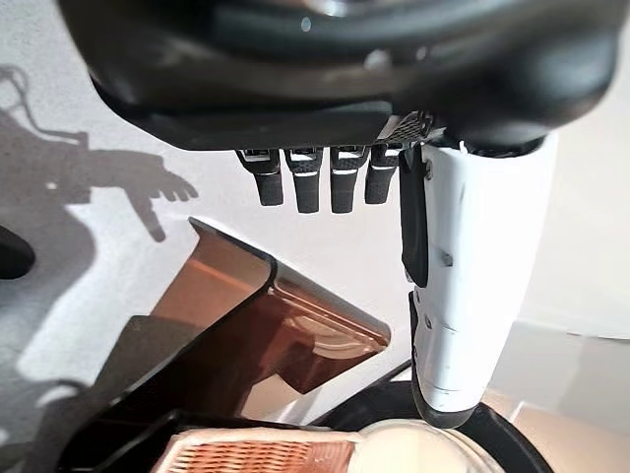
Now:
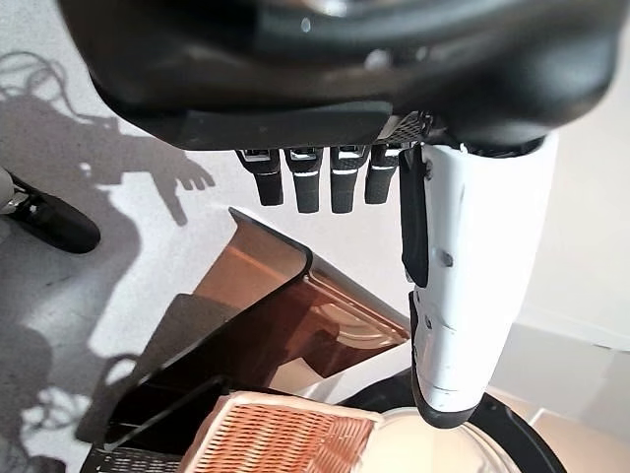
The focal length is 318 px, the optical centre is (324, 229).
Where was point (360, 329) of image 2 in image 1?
[338, 339]
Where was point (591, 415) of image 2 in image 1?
[567, 404]
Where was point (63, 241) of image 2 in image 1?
out of view
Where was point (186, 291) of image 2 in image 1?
[142, 312]
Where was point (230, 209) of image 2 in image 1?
[191, 219]
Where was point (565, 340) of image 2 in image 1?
[537, 331]
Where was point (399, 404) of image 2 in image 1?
[381, 416]
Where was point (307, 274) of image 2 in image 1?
[272, 286]
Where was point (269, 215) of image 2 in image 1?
[233, 224]
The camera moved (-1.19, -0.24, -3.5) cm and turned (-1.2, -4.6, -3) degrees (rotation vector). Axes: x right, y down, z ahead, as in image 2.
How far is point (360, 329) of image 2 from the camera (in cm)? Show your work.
Match in image 1: (338, 339)
Lens distortion: small
Without the rotation = (338, 339) rotated by (1.2, 4.6, 3) degrees = (358, 333)
Shift in y = 333 - 329 = 4 px, too small to triangulate
Depth by eye ≈ 49.5 cm
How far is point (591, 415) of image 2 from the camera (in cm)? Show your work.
Match in image 1: (567, 404)
Lens distortion: small
Without the rotation = (567, 404) rotated by (1.2, 4.6, 3) degrees = (597, 421)
Shift in x = 597 - 591 = 6 px, too small to triangulate
Depth by eye ≈ 107.7 cm
